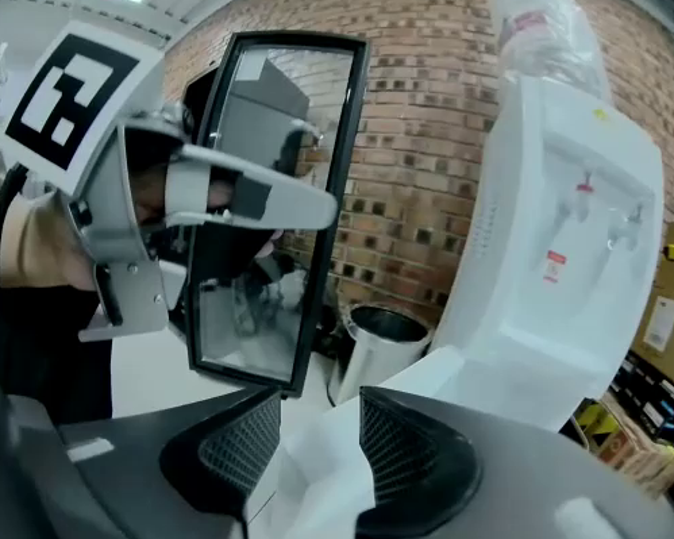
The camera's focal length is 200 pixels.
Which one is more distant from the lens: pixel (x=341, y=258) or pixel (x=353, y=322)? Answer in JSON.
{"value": "pixel (x=341, y=258)"}
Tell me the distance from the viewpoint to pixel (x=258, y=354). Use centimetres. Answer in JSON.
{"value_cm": 53.9}
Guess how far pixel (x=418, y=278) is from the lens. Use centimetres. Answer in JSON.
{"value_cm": 66.7}
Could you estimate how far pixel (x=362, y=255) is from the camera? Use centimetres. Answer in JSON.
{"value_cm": 73.6}
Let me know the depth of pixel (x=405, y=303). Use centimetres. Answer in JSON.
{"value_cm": 69.1}
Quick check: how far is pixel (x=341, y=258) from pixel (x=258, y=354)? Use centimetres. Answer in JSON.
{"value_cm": 44.4}
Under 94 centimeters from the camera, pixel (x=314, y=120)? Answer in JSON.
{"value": true}
